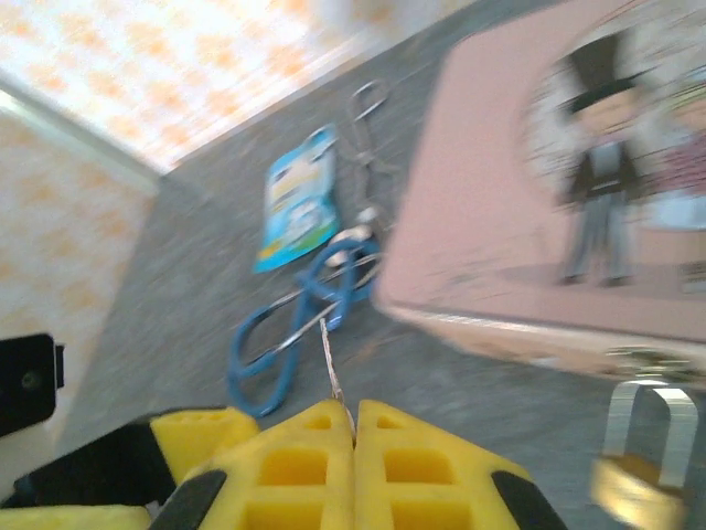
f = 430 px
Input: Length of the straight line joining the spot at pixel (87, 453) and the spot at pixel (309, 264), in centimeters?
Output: Straight line: 23.6 centimeters.
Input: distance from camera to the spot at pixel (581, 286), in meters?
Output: It's about 0.158 meters away.
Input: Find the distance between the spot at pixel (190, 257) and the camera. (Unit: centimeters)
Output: The camera is 57.9 centimeters from the spot at pixel (190, 257).
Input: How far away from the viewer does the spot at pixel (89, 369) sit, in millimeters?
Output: Roughly 640 millimeters.
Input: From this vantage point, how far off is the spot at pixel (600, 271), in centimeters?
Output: 15.6 centimeters.
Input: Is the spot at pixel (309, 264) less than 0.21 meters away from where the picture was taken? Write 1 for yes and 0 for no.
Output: 0
